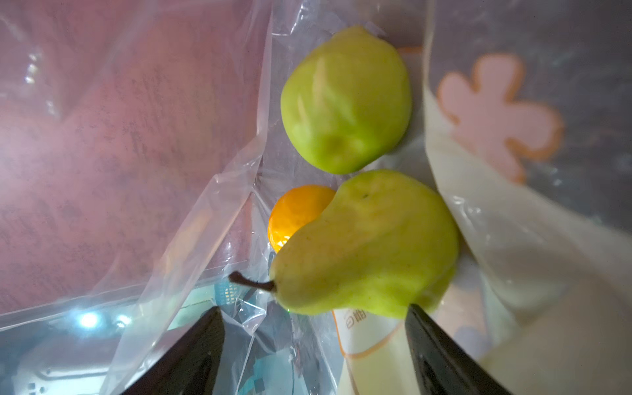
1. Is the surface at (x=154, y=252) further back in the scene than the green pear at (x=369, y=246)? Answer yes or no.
Yes
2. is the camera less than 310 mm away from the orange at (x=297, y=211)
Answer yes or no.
Yes
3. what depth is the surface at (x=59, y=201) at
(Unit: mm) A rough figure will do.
409
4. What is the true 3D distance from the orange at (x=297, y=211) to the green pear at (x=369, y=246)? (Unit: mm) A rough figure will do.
77
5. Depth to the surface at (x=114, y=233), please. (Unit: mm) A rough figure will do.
487
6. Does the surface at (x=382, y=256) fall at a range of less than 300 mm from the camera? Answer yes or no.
Yes
